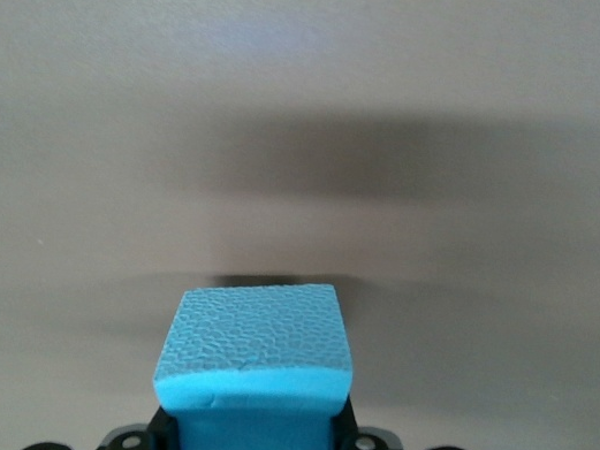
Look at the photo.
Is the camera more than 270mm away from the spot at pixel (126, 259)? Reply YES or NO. NO
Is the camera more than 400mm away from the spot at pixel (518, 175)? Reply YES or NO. NO
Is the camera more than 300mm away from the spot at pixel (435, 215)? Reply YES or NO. NO
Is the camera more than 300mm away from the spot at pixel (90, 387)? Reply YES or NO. NO
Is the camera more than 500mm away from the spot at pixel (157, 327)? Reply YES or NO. NO
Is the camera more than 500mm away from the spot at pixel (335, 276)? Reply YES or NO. NO
